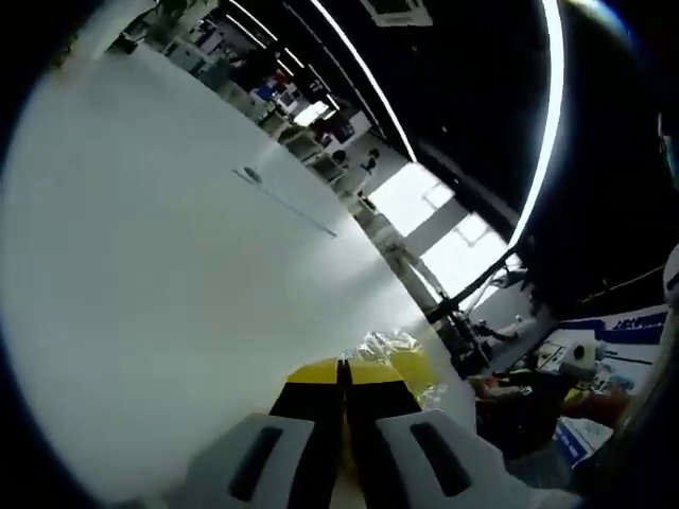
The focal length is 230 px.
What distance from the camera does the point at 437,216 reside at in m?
4.93

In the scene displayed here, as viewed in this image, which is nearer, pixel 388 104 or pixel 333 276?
pixel 333 276

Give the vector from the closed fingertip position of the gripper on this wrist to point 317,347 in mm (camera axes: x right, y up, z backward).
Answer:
(-23, -39, -78)

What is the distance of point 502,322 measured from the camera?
3567 millimetres

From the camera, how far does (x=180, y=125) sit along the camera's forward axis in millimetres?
245

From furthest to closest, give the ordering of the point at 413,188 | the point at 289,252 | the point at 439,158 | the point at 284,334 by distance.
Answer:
the point at 413,188
the point at 439,158
the point at 289,252
the point at 284,334

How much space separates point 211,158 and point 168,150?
3.57 inches

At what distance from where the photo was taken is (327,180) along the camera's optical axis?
330.2 cm

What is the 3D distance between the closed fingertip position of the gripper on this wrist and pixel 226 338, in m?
0.08

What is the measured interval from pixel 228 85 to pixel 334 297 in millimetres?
2729

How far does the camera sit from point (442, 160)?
427.2 cm

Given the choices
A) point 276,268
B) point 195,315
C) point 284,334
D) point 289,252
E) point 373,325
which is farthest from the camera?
point 373,325

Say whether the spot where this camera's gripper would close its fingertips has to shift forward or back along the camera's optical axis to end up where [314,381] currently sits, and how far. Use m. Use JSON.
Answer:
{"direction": "back", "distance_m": 0.041}

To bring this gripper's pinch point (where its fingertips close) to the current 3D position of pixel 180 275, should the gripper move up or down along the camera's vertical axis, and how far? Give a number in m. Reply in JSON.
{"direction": "up", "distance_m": 0.036}

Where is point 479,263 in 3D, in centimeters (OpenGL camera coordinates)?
(293.2, -19.4, -425.5)

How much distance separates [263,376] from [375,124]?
7473 millimetres

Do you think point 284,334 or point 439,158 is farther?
point 439,158

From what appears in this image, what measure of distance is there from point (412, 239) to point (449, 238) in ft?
2.88

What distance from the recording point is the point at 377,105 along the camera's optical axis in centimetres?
497.1

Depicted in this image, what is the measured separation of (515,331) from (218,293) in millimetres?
2474

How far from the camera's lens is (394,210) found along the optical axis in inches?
214.82

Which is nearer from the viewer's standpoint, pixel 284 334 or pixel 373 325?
pixel 284 334

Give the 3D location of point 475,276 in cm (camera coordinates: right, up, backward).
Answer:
(282.1, -46.3, -420.8)

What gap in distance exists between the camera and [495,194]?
11.411 feet

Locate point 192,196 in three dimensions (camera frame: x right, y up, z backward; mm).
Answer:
(-157, 60, -189)

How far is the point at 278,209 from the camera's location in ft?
1.22

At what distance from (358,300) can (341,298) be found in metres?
0.06
